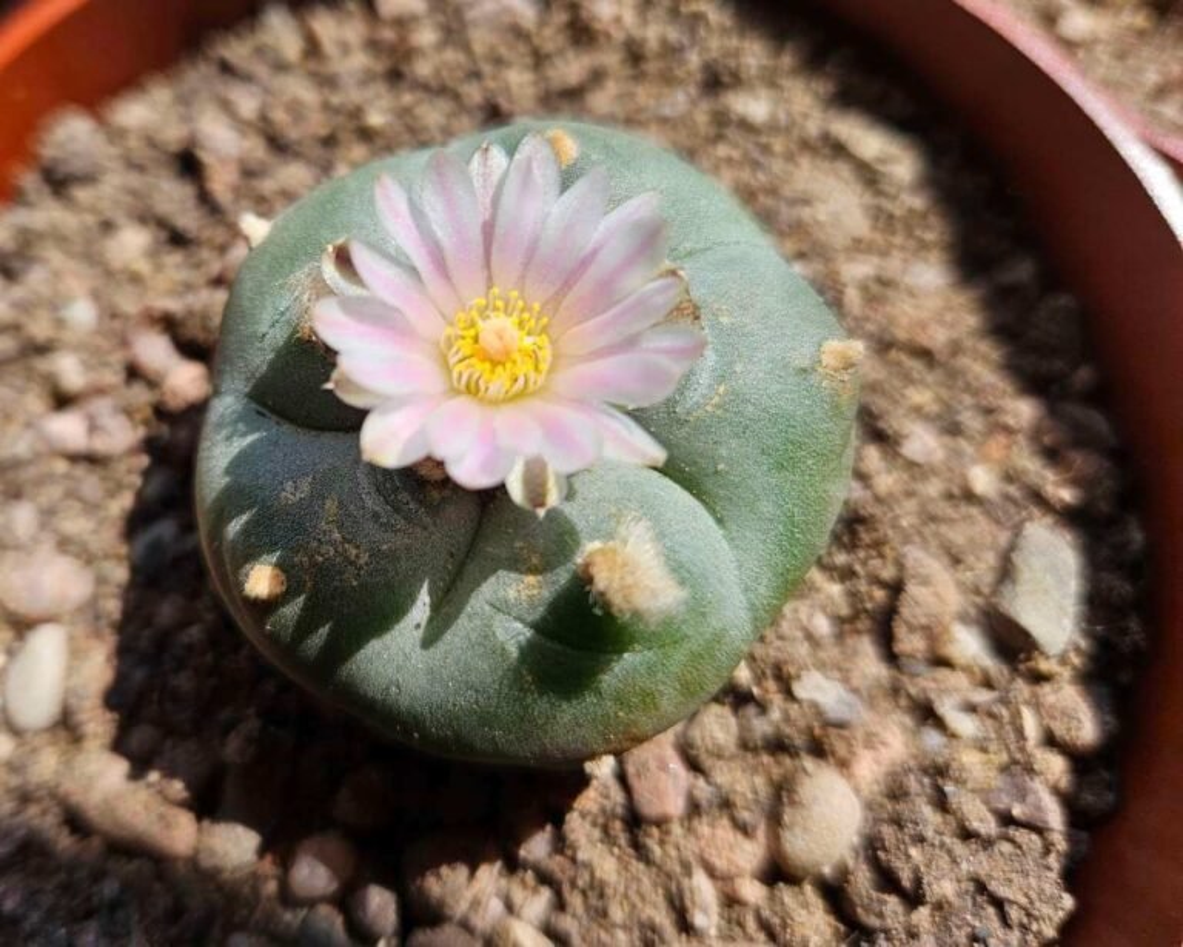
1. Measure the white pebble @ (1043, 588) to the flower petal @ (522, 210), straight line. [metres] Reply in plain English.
The estimated distance from the flower petal @ (522, 210) to the white pebble @ (1043, 588) is 0.058 m.
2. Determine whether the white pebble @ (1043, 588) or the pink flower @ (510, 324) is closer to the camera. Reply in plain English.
Out of the white pebble @ (1043, 588) and the pink flower @ (510, 324), closest to the camera is the pink flower.
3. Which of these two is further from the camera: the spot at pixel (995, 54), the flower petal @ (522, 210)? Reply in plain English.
Ranking the spot at pixel (995, 54) and the flower petal @ (522, 210) by depth, the farther comes out as the spot at pixel (995, 54).
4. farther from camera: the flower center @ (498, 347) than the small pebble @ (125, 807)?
No.
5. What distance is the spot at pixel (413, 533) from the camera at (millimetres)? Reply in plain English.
In this image, the depth of the spot at pixel (413, 533) is roughly 108 mm.
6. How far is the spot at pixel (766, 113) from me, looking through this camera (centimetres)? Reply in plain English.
Along the camera's viewing axis, the spot at pixel (766, 113) is 16.5 cm out.
